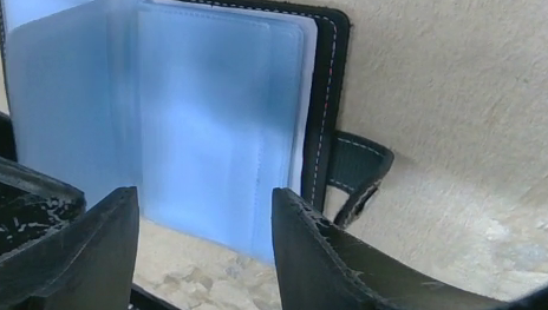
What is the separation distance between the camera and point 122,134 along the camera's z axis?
204 mm

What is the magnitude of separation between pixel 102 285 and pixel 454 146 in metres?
0.118

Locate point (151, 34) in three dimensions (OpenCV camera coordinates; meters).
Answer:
(-0.045, -0.045, 0.184)

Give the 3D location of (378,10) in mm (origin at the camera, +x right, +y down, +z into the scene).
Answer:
(31, -44, 158)

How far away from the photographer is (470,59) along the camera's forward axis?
15.5cm

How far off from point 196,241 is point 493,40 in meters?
0.144

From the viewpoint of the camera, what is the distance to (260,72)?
17.3 cm

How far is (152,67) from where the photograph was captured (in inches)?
7.46

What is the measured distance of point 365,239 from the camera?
195mm

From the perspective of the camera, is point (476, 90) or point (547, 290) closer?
point (547, 290)

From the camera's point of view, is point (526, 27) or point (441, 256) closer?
point (526, 27)

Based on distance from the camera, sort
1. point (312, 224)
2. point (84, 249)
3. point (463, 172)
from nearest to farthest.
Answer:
1. point (84, 249)
2. point (312, 224)
3. point (463, 172)

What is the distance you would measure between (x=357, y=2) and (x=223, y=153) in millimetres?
72

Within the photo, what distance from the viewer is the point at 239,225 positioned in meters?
0.203

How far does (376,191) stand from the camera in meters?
0.183

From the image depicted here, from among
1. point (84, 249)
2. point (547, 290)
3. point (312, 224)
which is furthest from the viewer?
point (312, 224)

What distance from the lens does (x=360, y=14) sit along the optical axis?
0.161 meters

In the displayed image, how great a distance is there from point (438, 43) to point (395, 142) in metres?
0.035

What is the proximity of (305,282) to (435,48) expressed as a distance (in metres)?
0.091

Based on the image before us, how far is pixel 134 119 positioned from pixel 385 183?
0.099m

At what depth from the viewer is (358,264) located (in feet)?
0.300

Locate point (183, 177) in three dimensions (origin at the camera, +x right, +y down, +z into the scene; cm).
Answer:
(-3.7, 0.9, 20.5)

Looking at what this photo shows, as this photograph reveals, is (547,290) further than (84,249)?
No
